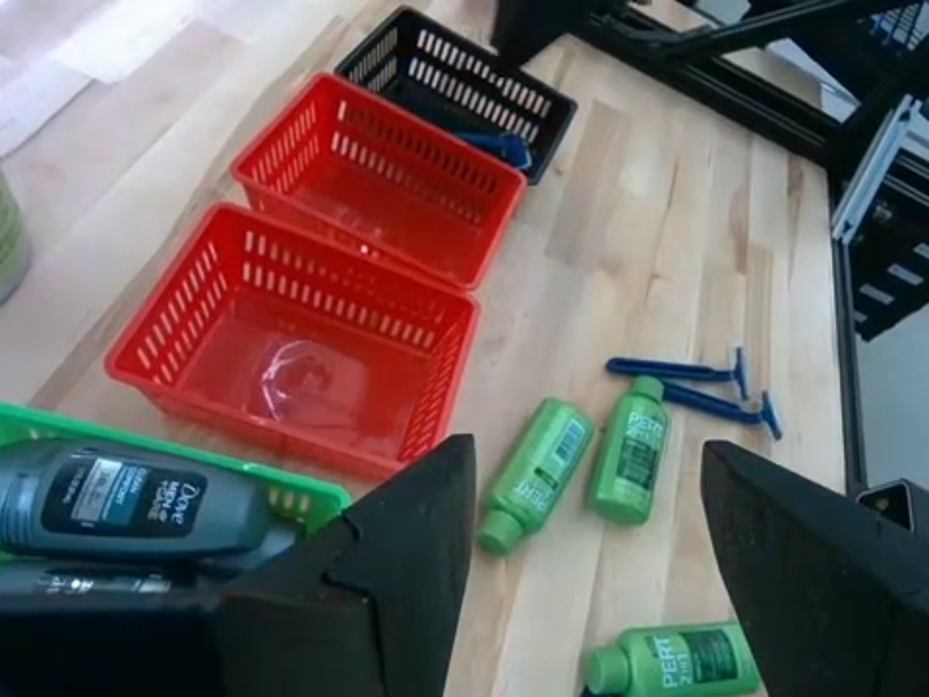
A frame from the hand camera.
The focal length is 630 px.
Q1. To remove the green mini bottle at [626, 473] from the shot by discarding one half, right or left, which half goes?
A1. Right

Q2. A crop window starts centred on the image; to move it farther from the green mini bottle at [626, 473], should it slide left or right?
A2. Left

